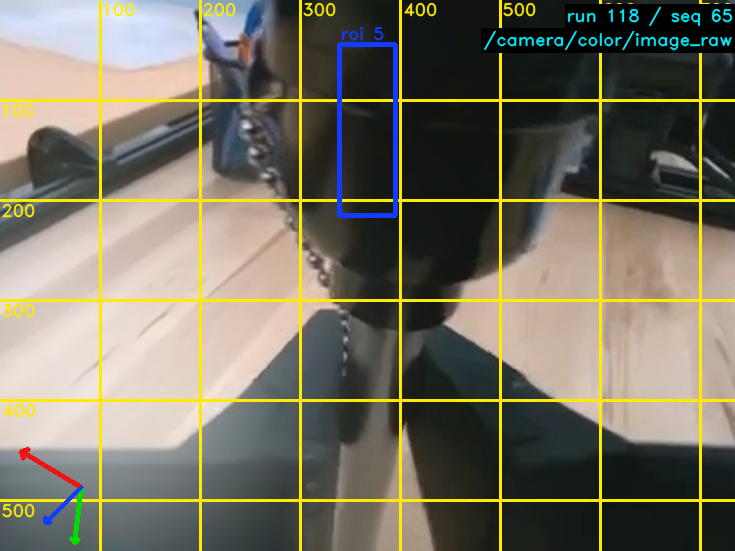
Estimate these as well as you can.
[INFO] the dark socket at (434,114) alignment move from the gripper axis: 0.0 in to the right and 1.9 in up
